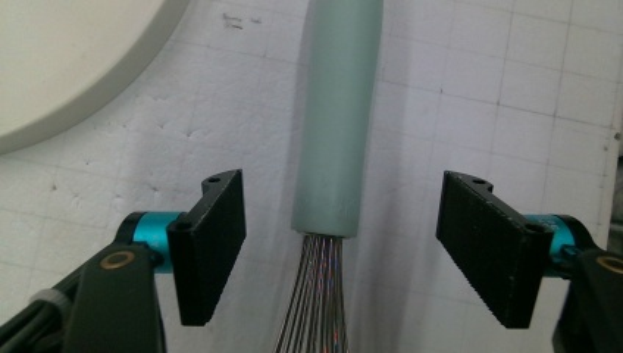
> What distance separates the handle located at (328, 147) from the camera (cm)? Reply in plain English.
About 10.1 centimeters from the camera.
> Report the depth value at the spot at (130, 253). Give it in cm. Reply in plain English.
Close to 6.7 centimeters.
> How distant is the handle located at (328, 147) from the spot at (460, 287) (cm)? Reply in plain English.
It's about 7.6 centimeters.
> What's the range from the camera to the spot at (556, 122) (cm)? Reply in plain English.
Maybe 12.7 centimeters.
> Tell me the distance from the camera to the spot at (344, 264). Give it in cm. Reply in plain English.
Maybe 12.2 centimeters.
> Find the distance between the spot at (467, 336) and the camera. Give it in cm. Reply in plain English.
The depth is 12.1 centimeters.
> which one is more distant the spot at (460, 287) or the spot at (134, 268)
Reply in plain English.
The spot at (460, 287) lies farther out.
> The spot at (203, 81) — depth (cm)? Reply in plain English.
That's 12.6 centimeters.
